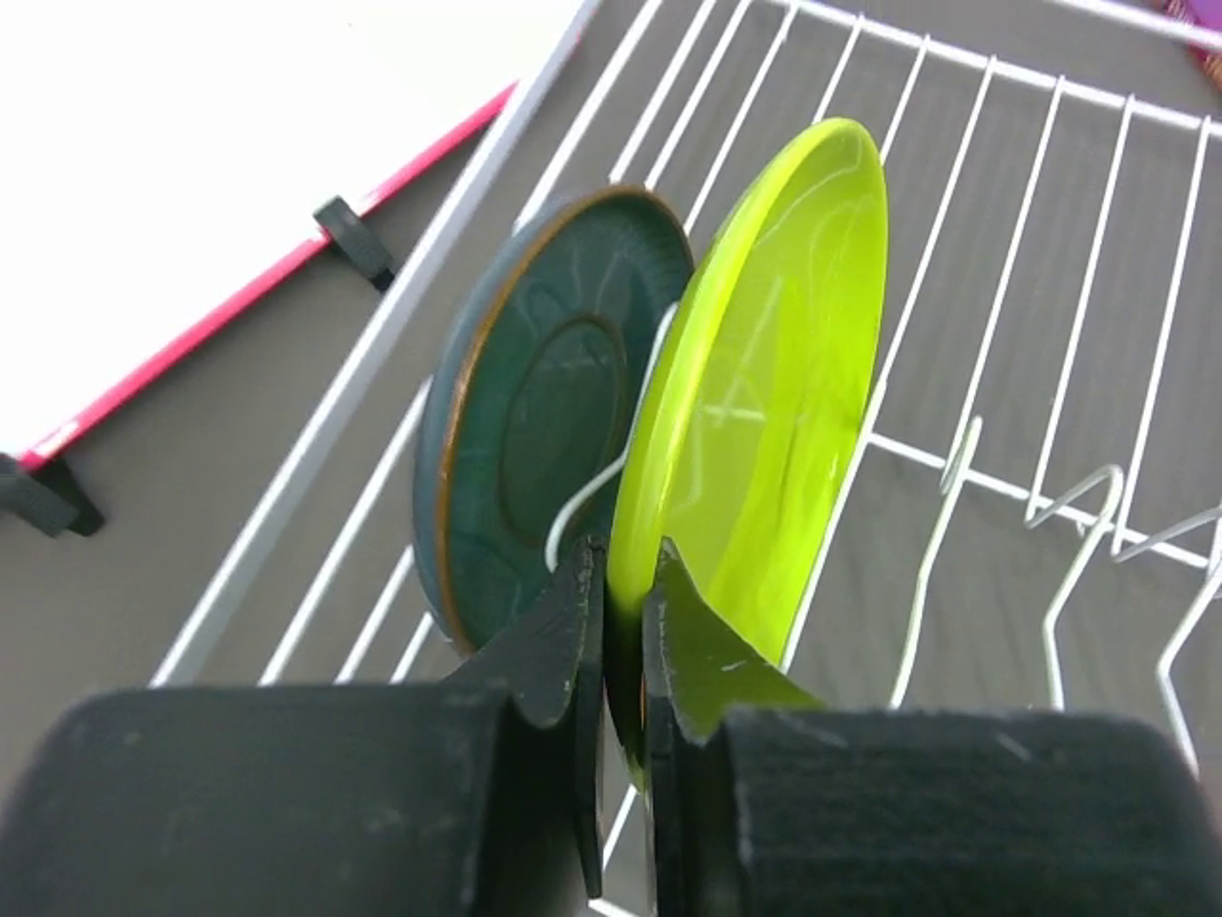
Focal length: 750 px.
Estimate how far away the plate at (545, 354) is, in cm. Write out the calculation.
True span ≈ 11.3 cm
Edge pixels: (443, 627), (616, 186)
Span in the image = √((616 - 443)² + (627 - 186)²) = 474 px
Depth = focal length × true span / span in the image = 750 × 11.3 / 474 = 17.9 cm
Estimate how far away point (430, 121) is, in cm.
30.0
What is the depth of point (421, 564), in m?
0.163
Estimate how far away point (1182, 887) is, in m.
0.029
